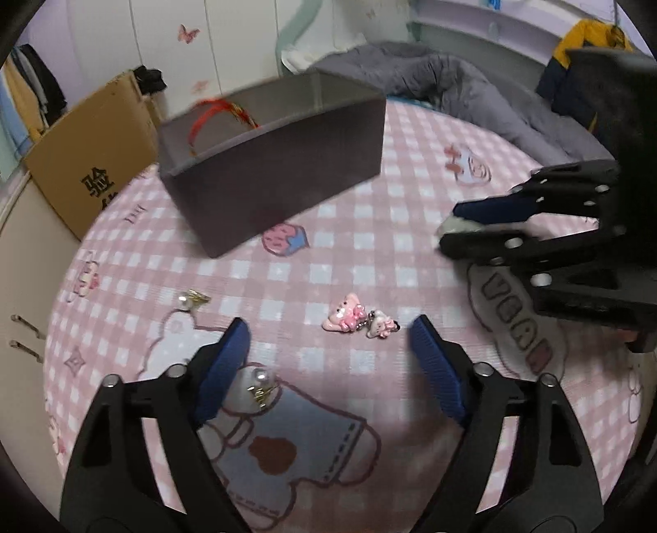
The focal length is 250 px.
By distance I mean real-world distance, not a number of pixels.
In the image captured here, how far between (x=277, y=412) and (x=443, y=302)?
101mm

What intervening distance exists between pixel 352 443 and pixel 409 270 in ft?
0.315

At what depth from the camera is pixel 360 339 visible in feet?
0.388

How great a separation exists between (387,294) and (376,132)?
10.5 centimetres

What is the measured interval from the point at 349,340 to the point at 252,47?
1.597 m

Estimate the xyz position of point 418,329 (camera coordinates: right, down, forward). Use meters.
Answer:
(0.039, 0.034, 0.106)

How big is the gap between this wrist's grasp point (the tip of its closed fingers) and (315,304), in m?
0.011

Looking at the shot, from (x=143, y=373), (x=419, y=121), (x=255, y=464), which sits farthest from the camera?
(x=419, y=121)

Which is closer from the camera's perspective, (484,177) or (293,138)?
(293,138)

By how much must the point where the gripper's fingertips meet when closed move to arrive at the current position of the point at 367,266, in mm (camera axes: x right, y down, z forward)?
(21, -28, 12)

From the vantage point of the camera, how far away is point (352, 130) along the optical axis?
14.2cm

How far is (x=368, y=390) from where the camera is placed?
0.104 m

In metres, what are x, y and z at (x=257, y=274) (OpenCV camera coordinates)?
(-0.042, 0.012, 0.143)

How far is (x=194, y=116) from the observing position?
5.95 inches

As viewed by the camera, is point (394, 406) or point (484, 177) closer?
point (394, 406)

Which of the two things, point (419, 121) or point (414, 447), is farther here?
point (419, 121)

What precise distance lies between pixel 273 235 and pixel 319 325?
0.217 feet

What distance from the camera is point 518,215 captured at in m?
0.126

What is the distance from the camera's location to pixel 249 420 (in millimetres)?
95

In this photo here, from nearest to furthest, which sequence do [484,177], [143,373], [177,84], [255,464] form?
[255,464] < [143,373] < [484,177] < [177,84]

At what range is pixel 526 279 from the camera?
3.32 inches

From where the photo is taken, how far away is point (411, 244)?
0.491 ft

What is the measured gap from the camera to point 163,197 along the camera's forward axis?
190 millimetres

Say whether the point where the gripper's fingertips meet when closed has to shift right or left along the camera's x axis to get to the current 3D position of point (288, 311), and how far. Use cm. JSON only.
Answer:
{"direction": "left", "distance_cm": 2.2}

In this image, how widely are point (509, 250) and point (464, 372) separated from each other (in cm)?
6.6

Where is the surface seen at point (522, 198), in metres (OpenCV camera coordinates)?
(0.118, -0.033, 0.120)

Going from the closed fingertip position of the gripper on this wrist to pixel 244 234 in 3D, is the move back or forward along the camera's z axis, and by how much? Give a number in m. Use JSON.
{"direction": "forward", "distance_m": 0.021}
